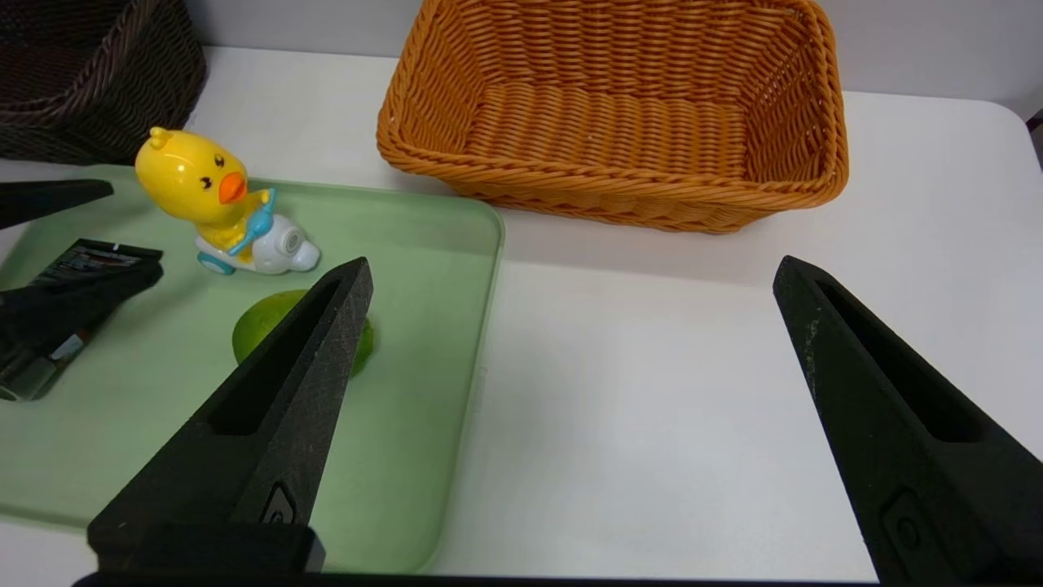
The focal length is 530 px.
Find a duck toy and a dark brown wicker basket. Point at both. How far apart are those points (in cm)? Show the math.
Duck toy: at (251, 239), depth ≈ 35.7 cm
Dark brown wicker basket: at (103, 63), depth ≈ 36.6 cm
Difference across the image ≈ 16.5 cm
Depth difference = 36.6 − 35.7 = 0.9 cm
Distance = √(difference across the image² + depth difference²) = √(16.5² + 0.9²) = 16.5 cm
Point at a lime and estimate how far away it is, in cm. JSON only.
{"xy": [248, 324], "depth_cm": 31.4}
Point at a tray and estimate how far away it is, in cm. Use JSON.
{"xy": [81, 437], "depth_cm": 34.8}
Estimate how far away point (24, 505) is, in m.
0.330
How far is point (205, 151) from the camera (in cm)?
31.2
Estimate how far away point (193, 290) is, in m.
0.395
